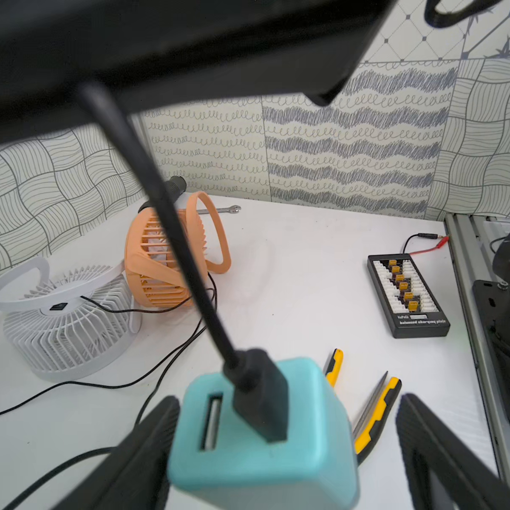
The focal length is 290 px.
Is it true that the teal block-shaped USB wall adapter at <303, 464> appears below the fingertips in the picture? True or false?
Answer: True.
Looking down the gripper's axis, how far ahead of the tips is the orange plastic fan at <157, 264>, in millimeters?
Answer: ~231 millimeters.
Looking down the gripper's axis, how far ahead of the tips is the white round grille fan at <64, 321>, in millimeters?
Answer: ~190 millimeters.
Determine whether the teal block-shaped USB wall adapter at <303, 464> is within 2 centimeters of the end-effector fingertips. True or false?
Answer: False.
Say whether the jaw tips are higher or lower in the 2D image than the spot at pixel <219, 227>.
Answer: Lower.
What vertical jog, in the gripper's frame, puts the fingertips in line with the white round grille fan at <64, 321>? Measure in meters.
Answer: 0.126 meters down.
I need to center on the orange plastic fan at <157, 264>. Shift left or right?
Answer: Left.
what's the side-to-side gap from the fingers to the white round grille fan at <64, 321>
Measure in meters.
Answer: 0.253 meters to the left.
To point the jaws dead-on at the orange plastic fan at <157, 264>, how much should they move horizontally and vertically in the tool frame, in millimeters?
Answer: 157 millimeters to the left, 80 millimeters down.
